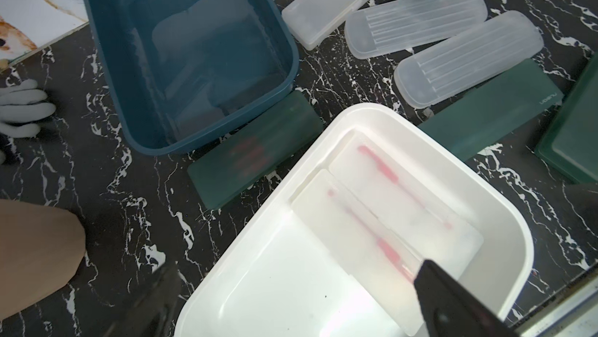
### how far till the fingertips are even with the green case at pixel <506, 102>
10.1 inches

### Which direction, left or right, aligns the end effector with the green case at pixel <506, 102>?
right

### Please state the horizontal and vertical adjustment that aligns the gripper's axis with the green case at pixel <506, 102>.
right: 11.2 inches and down: 1.0 inches

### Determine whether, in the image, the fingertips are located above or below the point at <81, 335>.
above

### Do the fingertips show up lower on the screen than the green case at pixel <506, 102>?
yes

